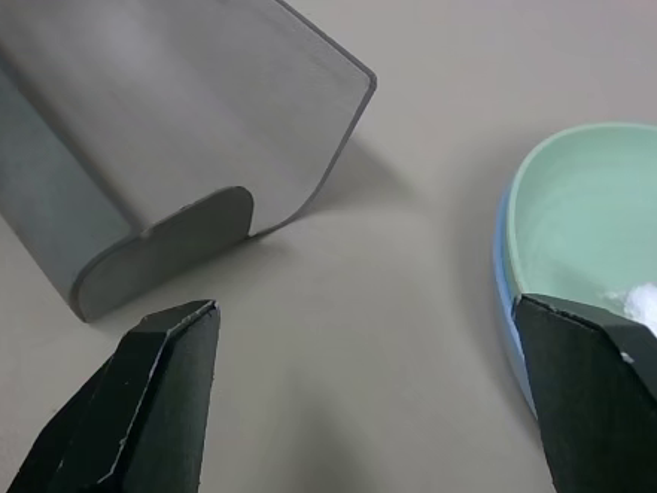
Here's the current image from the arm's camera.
How far from the camera would you say the surface at (508, 291) is, in centimeters?

Close to 17.3 centimeters.

distance the surface at (508, 291) and the surface at (364, 301)
In centimeters, please.

4.3 centimeters

Note to self: check how much farther the surface at (315, 219) is from the camera than the surface at (197, 392). In centimeters, please.

It's 11.6 centimeters deeper.

How far from the surface at (456, 469) is the surface at (130, 240), in centimeters?

10.5 centimeters

